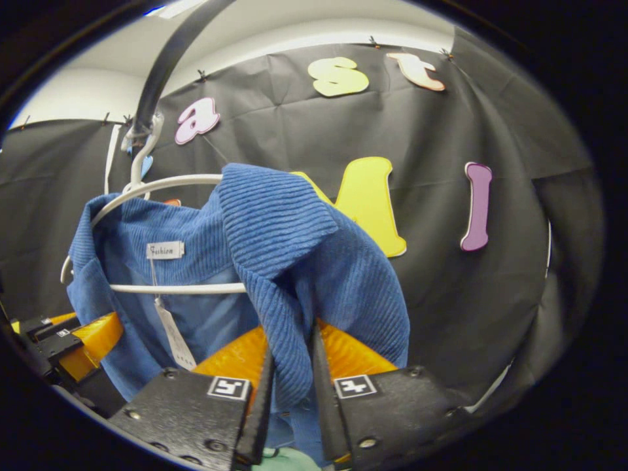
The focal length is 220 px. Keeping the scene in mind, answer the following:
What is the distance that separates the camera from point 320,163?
1.772 feet

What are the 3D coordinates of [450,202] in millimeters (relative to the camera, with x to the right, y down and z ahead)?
(387, -106, 498)

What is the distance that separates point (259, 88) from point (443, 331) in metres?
1.13

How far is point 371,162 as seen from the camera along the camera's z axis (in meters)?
0.52

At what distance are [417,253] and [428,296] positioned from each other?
5.76 inches

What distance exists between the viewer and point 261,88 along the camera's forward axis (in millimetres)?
578

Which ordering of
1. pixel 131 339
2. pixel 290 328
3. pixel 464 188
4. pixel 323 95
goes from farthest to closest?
1. pixel 323 95
2. pixel 464 188
3. pixel 131 339
4. pixel 290 328

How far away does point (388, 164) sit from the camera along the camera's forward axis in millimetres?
516

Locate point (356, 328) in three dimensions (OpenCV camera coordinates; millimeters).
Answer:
(30, 71, 130)

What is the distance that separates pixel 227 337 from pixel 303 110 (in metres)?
0.69

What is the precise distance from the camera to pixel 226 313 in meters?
0.15

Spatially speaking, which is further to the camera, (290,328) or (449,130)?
(449,130)

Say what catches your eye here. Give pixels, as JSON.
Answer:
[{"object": "black cloth wall", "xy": [498, 294]}]

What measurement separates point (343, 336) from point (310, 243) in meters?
0.07

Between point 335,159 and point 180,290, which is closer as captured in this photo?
point 180,290

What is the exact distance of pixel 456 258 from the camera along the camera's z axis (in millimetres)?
502

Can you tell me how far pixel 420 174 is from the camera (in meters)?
0.51

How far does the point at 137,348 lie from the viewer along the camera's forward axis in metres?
0.13
